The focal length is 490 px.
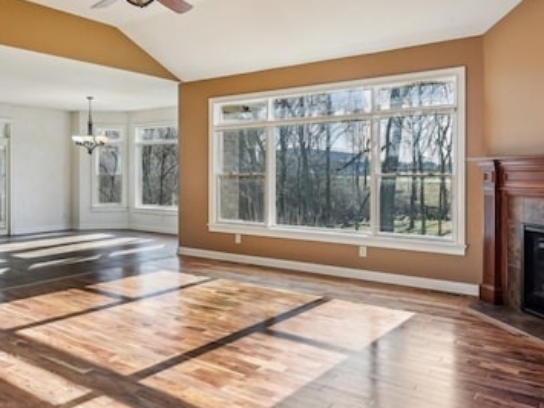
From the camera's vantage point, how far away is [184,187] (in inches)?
311

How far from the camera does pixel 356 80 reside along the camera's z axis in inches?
249

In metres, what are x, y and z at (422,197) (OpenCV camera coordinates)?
(1.71, -0.10, 6.16)

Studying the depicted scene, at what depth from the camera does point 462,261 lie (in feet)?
19.3

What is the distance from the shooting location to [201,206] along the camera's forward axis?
25.4 feet

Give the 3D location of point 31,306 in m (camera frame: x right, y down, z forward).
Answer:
(-2.40, 1.02, 4.69)

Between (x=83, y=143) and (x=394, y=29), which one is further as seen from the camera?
(x=83, y=143)

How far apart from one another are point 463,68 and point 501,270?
7.08ft

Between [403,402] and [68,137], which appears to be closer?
[403,402]

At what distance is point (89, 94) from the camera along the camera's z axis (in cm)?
839

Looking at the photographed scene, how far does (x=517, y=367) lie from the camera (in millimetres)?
3780

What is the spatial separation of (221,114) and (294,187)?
1657mm

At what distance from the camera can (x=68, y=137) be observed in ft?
35.5

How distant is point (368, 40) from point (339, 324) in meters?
3.35

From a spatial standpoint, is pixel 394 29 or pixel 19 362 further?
pixel 394 29

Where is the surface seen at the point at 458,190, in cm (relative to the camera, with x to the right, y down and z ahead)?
(200, -16, 584)

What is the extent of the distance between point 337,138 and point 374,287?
1939mm

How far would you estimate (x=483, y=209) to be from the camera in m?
5.60

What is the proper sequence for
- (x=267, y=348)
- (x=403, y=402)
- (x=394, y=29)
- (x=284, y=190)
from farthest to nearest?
1. (x=284, y=190)
2. (x=394, y=29)
3. (x=267, y=348)
4. (x=403, y=402)

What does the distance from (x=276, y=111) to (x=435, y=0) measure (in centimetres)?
257

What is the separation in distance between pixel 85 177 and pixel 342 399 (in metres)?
9.26

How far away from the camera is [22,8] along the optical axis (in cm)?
514

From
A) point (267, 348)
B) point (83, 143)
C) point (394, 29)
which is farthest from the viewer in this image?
point (83, 143)
